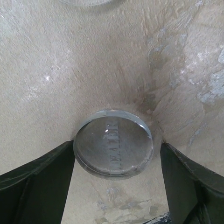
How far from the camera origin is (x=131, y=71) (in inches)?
4.93

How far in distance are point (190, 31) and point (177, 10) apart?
0.046 ft

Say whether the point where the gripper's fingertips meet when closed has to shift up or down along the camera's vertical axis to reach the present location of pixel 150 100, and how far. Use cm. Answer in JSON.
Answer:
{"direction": "up", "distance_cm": 3.2}

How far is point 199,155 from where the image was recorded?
151mm

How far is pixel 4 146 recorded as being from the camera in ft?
0.531

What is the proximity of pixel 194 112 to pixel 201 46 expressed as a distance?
1.72 inches

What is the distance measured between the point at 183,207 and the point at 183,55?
83mm

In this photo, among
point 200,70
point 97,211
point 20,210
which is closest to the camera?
point 20,210

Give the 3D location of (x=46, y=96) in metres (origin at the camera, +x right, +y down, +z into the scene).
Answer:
(-0.043, -0.010, 0.139)

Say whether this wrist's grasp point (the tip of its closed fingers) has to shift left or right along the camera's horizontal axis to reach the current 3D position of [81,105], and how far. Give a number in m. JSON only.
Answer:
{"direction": "left", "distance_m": 0.025}

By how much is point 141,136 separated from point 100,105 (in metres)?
0.036

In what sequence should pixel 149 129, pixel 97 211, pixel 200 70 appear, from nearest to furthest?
pixel 200 70
pixel 149 129
pixel 97 211

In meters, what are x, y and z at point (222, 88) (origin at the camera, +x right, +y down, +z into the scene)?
(0.071, -0.015, 0.125)

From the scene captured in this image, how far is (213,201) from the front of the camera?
58 mm

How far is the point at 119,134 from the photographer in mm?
143

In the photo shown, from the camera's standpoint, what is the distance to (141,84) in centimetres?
12.9

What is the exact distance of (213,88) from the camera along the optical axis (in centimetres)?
12.5

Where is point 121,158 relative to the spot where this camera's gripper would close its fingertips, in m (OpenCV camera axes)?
(0.003, 0.010, 0.003)

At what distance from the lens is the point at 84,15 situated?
11.3 centimetres

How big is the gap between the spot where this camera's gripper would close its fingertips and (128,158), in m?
0.013

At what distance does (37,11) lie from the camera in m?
0.115

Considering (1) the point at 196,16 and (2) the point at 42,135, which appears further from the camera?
(2) the point at 42,135

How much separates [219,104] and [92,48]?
3.55 inches

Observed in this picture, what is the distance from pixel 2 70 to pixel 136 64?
0.279 ft

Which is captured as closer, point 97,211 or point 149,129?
point 149,129

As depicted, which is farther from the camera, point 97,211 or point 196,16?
point 97,211

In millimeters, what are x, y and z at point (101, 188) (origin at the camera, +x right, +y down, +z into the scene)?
(-8, 67, 175)
